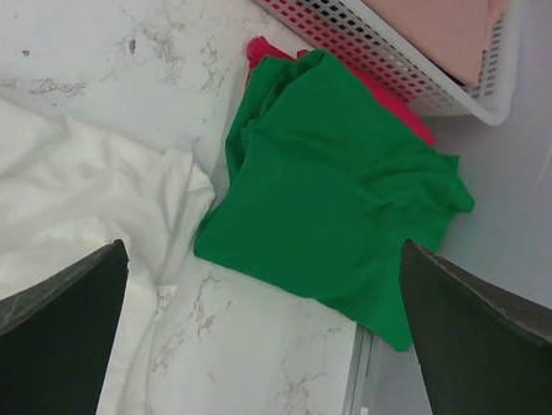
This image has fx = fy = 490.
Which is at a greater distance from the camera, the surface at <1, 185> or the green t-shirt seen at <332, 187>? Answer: the green t-shirt seen at <332, 187>
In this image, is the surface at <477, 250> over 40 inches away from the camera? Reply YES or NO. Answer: NO
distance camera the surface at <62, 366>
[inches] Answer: ~4.1 inches
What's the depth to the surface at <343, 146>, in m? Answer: ~0.421 meters
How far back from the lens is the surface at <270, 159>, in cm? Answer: ~36.7 centimeters
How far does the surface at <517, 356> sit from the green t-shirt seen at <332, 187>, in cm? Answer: ~31.7 centimeters
